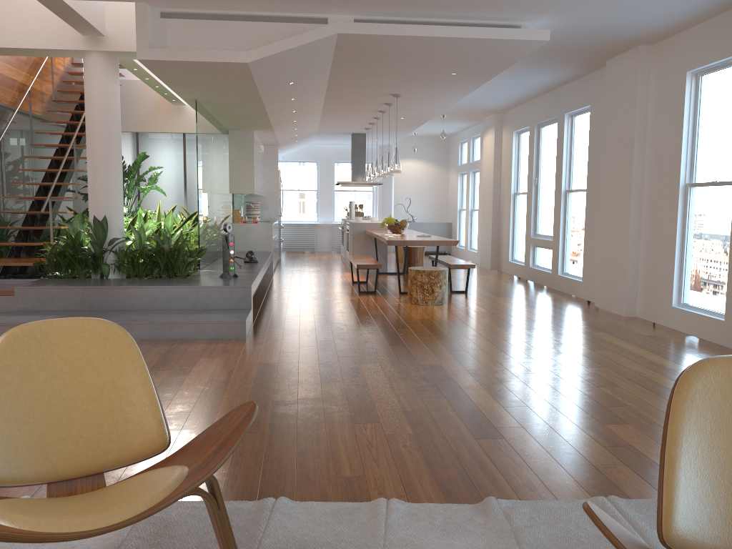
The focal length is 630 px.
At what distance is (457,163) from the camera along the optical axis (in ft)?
46.3

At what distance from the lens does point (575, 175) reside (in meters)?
8.26

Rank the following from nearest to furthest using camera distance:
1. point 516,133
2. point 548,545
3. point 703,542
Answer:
point 703,542
point 548,545
point 516,133

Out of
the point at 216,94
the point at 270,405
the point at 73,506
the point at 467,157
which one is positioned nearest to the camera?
the point at 73,506

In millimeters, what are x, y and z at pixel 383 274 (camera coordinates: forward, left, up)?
(10324, -285, 6)

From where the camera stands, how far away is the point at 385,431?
3.17 metres

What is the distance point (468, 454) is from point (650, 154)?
4595 mm

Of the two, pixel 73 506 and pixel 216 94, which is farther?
pixel 216 94

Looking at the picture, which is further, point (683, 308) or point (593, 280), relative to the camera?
point (593, 280)

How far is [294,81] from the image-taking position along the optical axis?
6575mm

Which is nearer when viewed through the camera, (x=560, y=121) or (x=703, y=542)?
(x=703, y=542)

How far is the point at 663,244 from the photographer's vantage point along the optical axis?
606 cm

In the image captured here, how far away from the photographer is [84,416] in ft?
6.60

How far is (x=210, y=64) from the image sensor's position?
5.25m

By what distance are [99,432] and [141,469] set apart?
763 mm

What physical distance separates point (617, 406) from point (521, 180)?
7179 mm

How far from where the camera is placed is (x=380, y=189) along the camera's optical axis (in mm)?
15217

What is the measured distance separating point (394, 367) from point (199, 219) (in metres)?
3.68

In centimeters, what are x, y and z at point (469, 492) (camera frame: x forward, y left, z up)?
(250, -41, -86)

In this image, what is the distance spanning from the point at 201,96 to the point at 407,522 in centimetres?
571

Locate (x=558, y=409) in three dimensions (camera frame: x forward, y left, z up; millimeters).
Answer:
(3521, -1070, -752)

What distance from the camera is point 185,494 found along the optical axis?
1.62 metres

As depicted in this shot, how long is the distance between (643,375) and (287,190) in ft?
38.9
